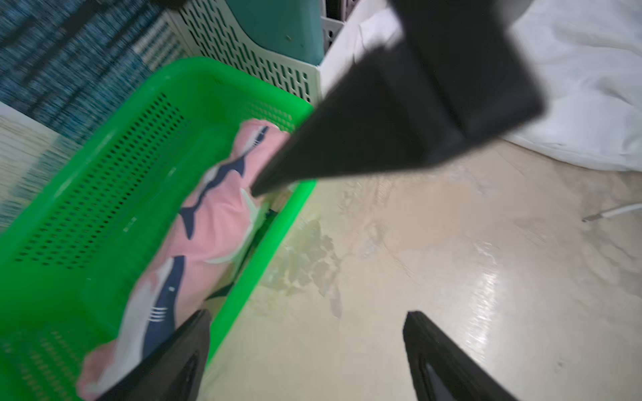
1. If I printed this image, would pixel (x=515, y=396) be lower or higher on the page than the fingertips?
lower
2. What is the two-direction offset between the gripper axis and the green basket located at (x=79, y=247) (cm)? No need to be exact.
30 left, then 10 down
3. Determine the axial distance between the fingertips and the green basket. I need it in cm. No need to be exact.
17
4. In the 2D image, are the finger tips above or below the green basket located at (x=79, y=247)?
below
